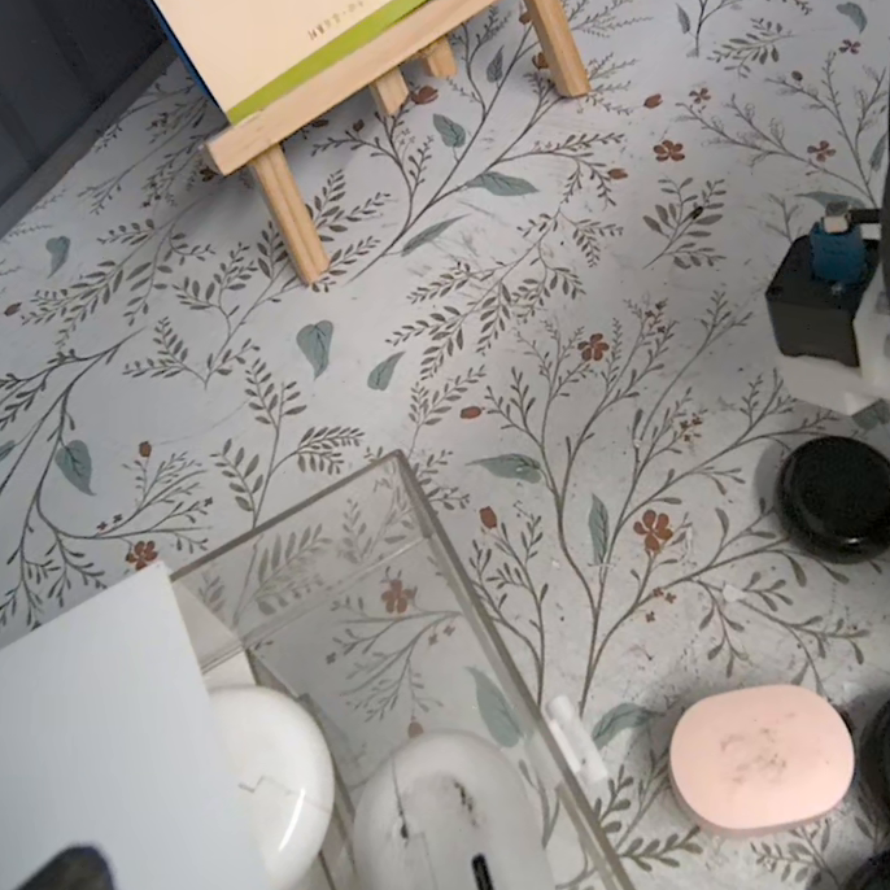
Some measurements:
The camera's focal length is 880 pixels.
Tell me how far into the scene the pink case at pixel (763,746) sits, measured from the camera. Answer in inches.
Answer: Roughly 10.9 in.
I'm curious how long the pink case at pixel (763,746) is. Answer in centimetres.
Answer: 5.8 cm.
